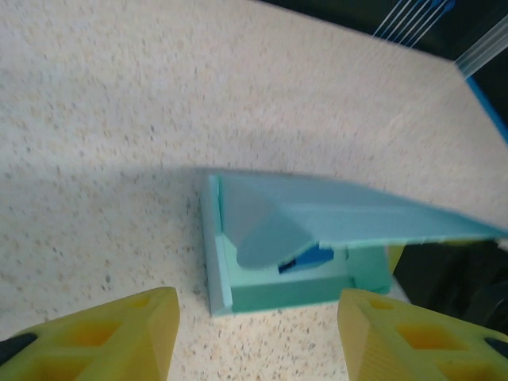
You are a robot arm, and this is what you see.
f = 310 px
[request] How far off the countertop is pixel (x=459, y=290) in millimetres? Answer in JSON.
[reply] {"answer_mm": 109}
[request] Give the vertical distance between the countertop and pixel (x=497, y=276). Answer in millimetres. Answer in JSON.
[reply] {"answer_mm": 132}
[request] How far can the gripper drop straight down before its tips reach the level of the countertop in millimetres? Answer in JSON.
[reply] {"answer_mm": 153}
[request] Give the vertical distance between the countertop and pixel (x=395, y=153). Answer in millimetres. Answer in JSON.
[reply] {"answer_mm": 0}
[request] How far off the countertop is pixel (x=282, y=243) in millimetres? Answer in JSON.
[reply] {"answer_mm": 123}
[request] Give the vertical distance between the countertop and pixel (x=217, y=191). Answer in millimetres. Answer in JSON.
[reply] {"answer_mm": 44}
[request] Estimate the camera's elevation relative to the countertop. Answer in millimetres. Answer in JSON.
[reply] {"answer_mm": 243}
